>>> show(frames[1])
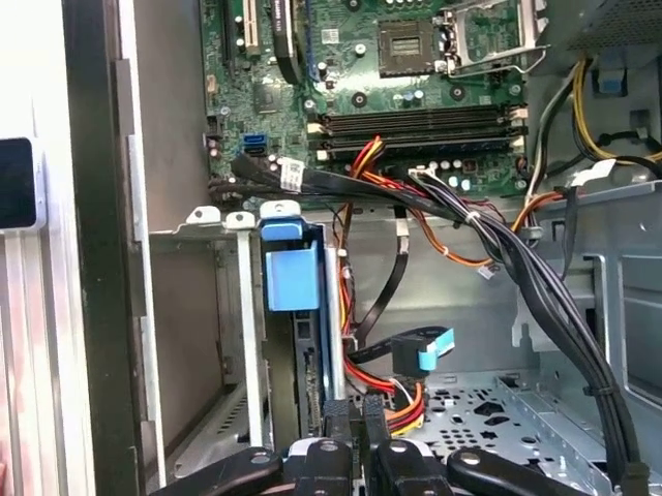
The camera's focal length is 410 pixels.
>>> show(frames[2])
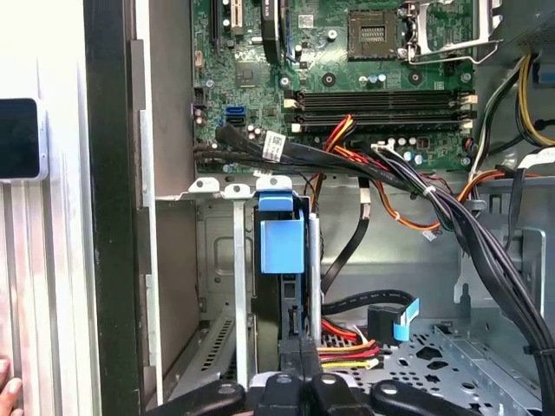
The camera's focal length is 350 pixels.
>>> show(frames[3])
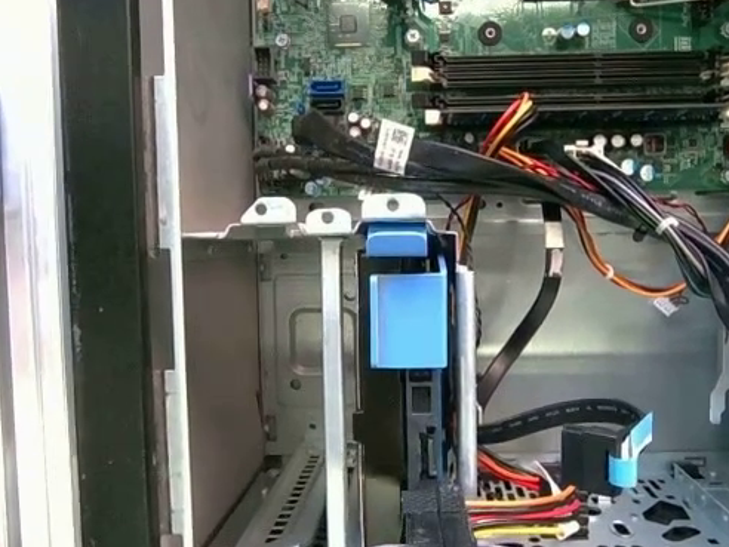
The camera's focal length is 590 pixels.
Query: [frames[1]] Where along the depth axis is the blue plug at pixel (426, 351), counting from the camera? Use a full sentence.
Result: The distance between the lens and the blue plug at pixel (426, 351) is 198 mm.
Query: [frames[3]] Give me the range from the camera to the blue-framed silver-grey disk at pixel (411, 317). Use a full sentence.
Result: The camera sees the blue-framed silver-grey disk at pixel (411, 317) at a depth of 161 mm.
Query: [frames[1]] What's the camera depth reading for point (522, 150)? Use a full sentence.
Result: Judging by eye, point (522, 150) is 309 mm from the camera.
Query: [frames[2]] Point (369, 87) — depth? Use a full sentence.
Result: From the lens, point (369, 87) is about 299 mm away.
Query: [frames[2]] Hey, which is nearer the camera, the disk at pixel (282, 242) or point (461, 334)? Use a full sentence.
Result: Looking at the disk at pixel (282, 242) and point (461, 334), the camera sits closer to the disk at pixel (282, 242).
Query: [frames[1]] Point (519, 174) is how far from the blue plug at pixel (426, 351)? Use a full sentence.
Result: The real-world distance between the blue plug at pixel (426, 351) and point (519, 174) is approximately 182 mm.
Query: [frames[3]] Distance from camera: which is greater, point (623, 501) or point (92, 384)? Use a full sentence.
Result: Measured from the camera, the farther of point (623, 501) and point (92, 384) is point (623, 501).
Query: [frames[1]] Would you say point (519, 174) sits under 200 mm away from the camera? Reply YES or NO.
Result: NO
